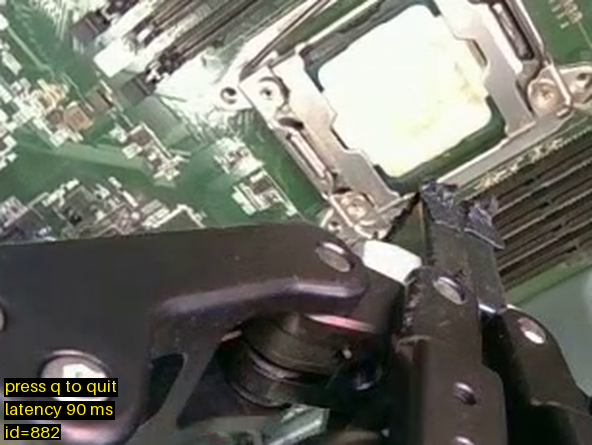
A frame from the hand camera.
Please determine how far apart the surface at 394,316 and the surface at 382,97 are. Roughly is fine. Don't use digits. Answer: Thirteen centimetres
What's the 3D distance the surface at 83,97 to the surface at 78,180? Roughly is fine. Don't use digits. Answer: Three centimetres
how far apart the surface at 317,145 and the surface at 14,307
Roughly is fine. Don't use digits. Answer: Seventeen centimetres
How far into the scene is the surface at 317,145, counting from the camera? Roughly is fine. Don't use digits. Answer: Twenty-four centimetres
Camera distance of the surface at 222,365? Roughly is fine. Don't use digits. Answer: Eleven centimetres
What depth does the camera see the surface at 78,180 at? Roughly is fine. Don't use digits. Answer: Twenty-six centimetres
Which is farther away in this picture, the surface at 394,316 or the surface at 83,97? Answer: The surface at 83,97
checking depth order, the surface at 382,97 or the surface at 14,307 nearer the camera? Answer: The surface at 14,307
